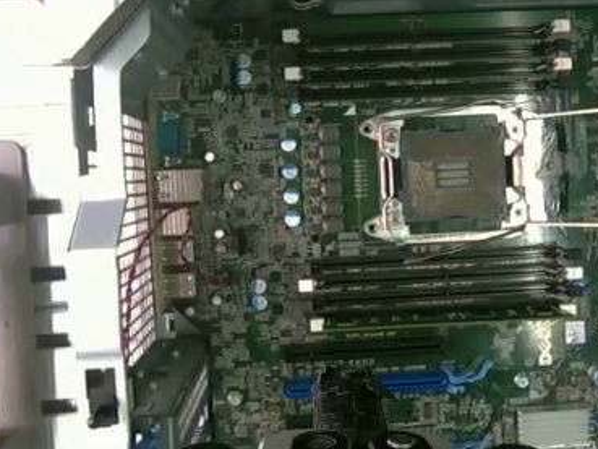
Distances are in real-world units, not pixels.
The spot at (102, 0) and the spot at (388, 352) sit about 0.239m from each other.
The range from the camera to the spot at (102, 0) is 0.207m.
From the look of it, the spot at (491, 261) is 0.357m from the camera.
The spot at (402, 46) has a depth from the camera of 0.350m.
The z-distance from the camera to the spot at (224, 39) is 0.351m.
